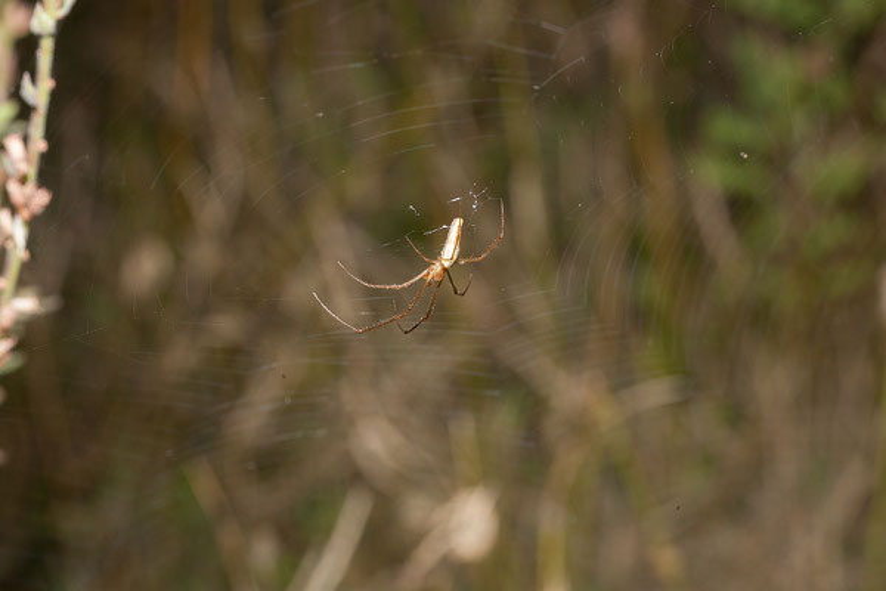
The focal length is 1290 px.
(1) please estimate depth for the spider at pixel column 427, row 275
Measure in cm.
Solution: 18.7 cm
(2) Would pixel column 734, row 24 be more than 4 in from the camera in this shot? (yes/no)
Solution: yes
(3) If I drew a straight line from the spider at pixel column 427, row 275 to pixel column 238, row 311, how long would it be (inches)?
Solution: 2.8 in
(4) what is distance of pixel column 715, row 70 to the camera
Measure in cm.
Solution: 24.2 cm
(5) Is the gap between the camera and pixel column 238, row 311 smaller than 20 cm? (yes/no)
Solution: no
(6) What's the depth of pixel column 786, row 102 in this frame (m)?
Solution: 0.245 m
